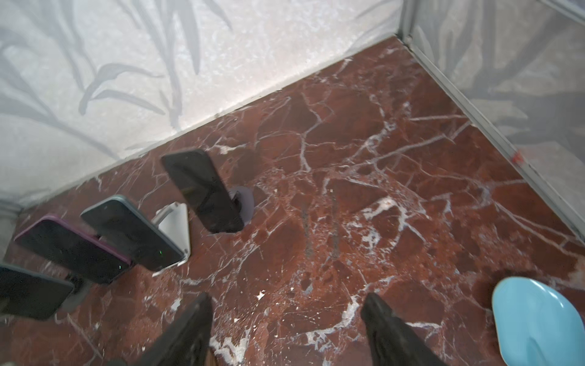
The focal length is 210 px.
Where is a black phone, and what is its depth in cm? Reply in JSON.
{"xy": [189, 166], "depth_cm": 27.4}
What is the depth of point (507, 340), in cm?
21.8
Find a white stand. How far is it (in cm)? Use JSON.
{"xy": [171, 219], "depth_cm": 42.3}
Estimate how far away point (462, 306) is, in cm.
24.9
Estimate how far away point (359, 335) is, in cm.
26.6
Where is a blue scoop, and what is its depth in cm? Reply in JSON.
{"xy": [529, 304], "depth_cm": 22.1}
